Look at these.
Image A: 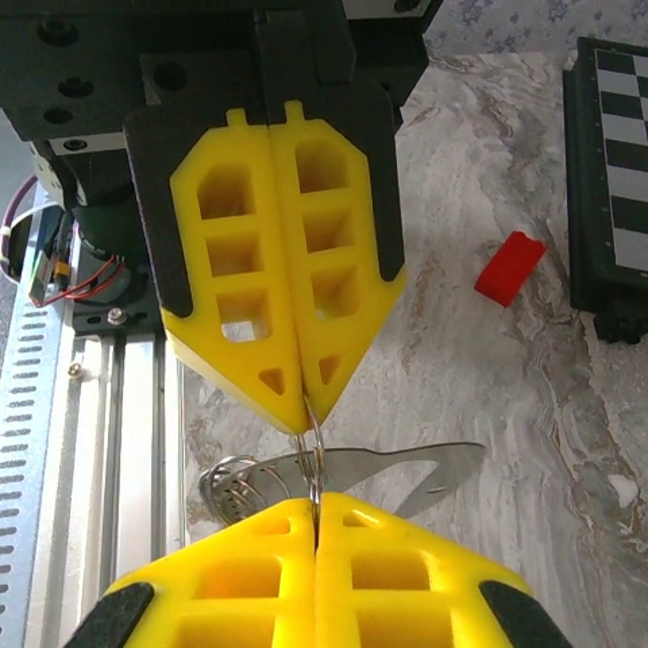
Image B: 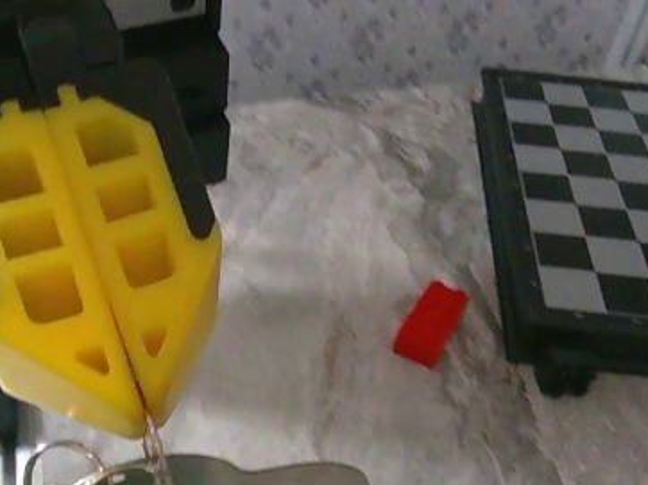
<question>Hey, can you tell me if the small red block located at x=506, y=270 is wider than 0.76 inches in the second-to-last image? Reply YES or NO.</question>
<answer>YES.</answer>
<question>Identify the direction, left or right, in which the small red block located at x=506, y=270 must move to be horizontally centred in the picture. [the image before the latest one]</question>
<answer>Left.</answer>
